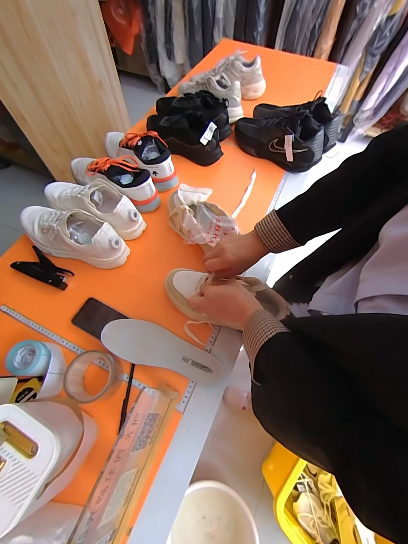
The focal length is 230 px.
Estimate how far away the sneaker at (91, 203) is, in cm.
60.7
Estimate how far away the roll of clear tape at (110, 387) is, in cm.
44.7
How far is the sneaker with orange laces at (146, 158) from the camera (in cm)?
69.5
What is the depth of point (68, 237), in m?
0.516
